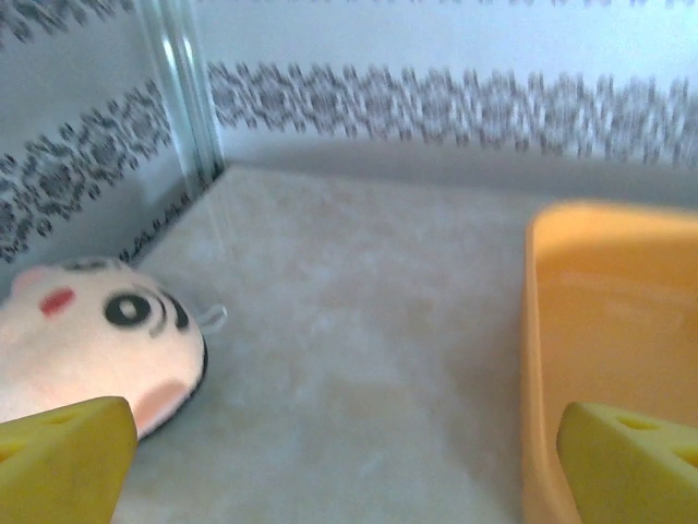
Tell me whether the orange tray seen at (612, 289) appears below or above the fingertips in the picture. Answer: above
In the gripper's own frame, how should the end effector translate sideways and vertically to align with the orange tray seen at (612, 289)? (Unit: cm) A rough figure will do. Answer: 20 to the right, 8 down
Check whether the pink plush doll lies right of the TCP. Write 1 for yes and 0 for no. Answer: 0
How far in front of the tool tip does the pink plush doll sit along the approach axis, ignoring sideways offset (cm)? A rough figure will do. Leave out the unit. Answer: 10
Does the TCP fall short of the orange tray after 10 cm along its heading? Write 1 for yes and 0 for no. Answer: 1
